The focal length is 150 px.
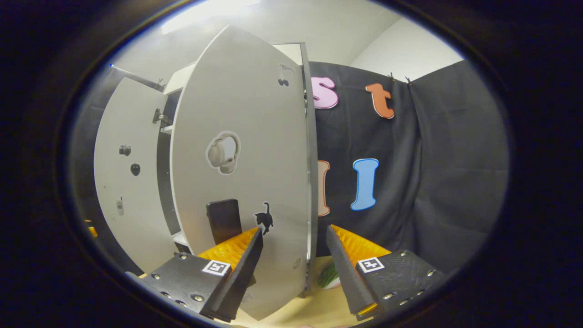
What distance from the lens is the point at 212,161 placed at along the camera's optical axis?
0.426 ft

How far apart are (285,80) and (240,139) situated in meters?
0.187

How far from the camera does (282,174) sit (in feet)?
0.764

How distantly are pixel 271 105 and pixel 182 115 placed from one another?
14.7cm

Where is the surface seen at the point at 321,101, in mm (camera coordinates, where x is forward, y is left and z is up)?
(647, -144, 371)

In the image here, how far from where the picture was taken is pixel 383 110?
0.654m

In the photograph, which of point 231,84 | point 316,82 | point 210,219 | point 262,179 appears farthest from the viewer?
point 316,82

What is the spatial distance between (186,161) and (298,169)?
0.656ft

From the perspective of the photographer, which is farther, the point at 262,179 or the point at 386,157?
the point at 386,157

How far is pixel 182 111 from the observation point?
94mm

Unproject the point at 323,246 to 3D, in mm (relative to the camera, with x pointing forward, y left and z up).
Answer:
(702, -178, -505)

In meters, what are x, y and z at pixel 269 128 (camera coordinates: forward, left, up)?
(0.211, 0.034, 0.067)

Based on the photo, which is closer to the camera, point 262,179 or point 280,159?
point 262,179

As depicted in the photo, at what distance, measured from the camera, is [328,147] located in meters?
0.660

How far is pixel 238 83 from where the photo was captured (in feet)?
0.501

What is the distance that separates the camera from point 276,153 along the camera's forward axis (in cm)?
22.2

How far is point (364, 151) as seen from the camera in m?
0.664

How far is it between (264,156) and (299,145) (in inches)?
3.87

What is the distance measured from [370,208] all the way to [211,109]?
2.706 feet

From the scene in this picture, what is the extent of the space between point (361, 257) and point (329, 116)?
689 millimetres

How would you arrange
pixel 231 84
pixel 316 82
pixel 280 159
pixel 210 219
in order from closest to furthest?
pixel 210 219 → pixel 231 84 → pixel 280 159 → pixel 316 82

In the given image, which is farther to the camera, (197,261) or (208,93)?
(208,93)

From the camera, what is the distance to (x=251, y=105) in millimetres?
177
